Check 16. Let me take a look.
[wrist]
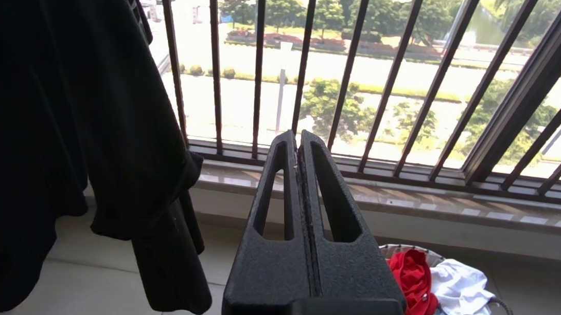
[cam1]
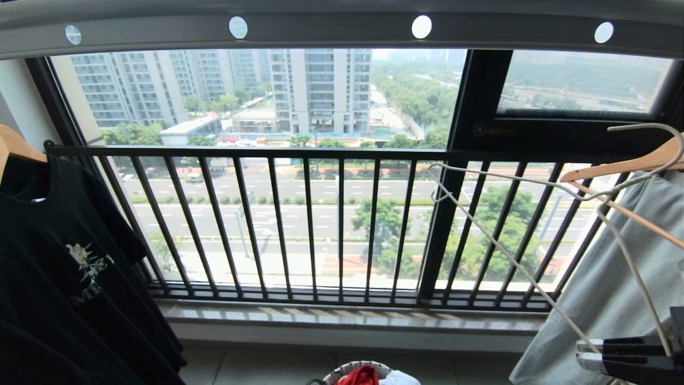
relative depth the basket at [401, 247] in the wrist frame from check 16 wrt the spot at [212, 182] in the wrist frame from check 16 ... -0.22m
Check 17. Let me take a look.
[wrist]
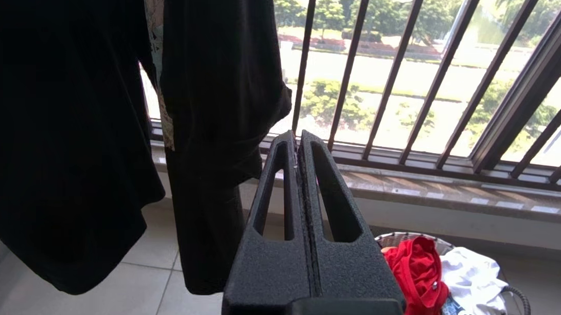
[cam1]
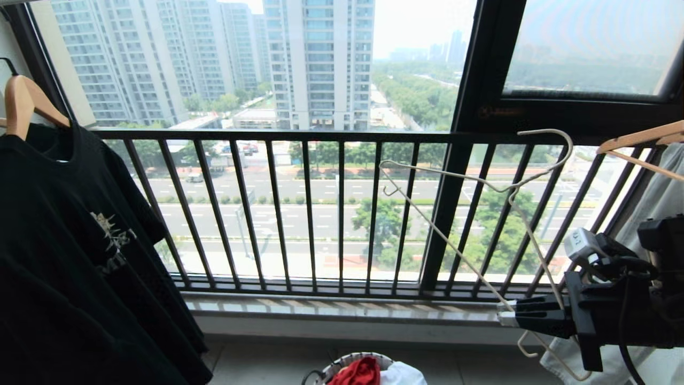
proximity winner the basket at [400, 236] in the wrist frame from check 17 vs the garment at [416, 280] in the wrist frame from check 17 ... the garment
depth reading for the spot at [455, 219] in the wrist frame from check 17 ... 1.21m
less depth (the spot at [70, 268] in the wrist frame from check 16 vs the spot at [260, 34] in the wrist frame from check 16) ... the spot at [260, 34] in the wrist frame from check 16
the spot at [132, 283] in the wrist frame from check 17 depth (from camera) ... 1.12m
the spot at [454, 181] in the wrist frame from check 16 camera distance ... 1.22m
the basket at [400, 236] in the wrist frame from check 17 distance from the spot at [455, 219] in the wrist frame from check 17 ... 0.39m
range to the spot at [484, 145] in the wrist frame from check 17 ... 1.15m
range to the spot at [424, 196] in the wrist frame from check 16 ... 1.23m
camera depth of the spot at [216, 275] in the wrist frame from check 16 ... 1.24m
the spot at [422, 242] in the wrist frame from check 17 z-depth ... 0.89m
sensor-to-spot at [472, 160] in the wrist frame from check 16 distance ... 1.21m
